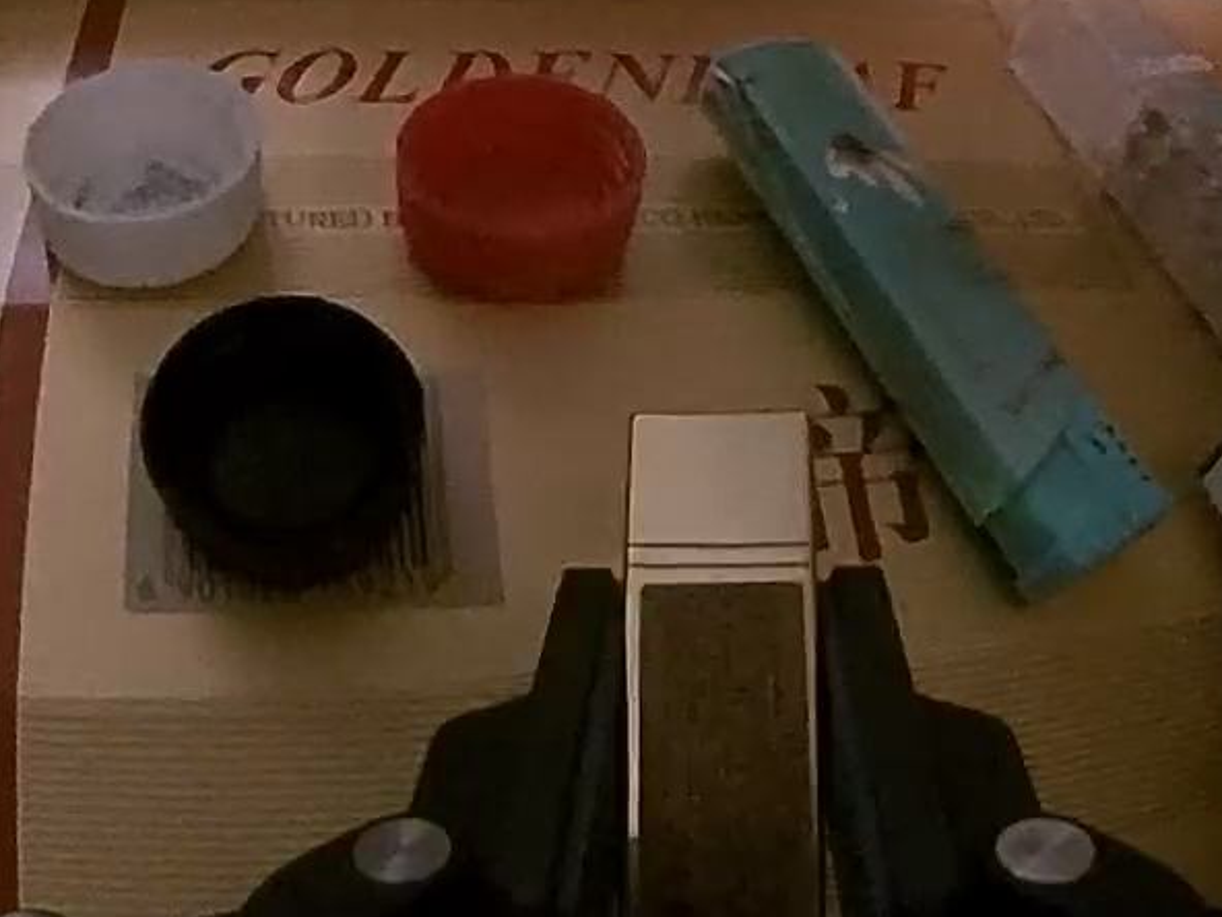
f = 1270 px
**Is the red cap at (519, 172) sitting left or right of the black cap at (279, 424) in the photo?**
right

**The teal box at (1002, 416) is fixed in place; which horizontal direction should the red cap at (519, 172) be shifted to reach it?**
right

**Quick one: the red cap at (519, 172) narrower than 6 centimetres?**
yes

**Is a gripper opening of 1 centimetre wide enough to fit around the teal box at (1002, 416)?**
no

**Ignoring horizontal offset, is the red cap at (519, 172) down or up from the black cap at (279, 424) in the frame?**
up

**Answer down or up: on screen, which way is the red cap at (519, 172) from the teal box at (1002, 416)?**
up

